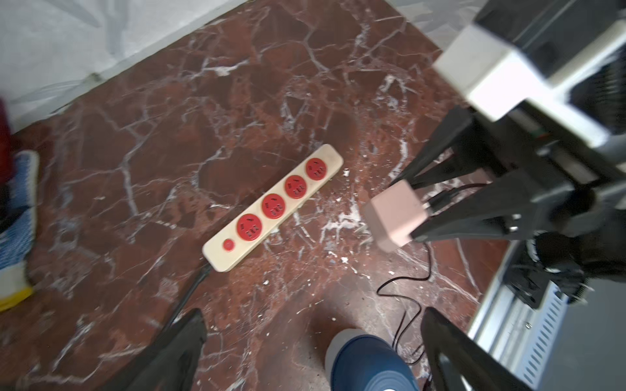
Quick one: depth of the spot at pixel 340,97?

Roughly 44.2 cm from the viewpoint.

How far away from the viewer does the spot at pixel 358,323 sit?

The camera is 33.4 cm from the spot at pixel 358,323.

distance camera the spot at pixel 366,198

Roughly 39.2 cm.

hey which is further back, the spot at pixel 374,59 or the spot at pixel 315,290

The spot at pixel 374,59 is farther.

